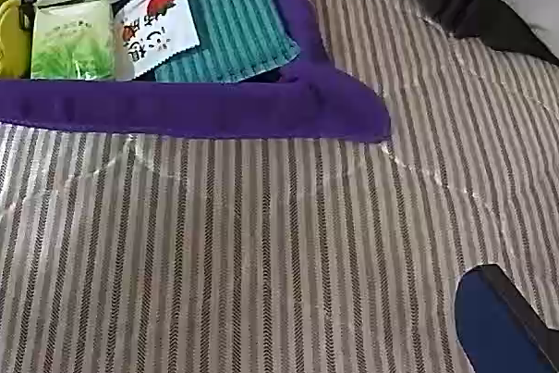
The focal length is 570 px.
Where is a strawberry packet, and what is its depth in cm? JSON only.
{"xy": [157, 27], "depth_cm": 35.7}
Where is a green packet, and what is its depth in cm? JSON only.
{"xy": [71, 43], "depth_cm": 34.8}
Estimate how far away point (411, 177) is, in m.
0.329
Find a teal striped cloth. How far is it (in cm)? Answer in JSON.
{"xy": [231, 22], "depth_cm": 35.9}
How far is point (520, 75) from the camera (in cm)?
38.3
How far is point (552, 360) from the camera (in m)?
0.072
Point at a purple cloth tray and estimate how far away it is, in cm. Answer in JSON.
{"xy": [65, 115], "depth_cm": 33.3}
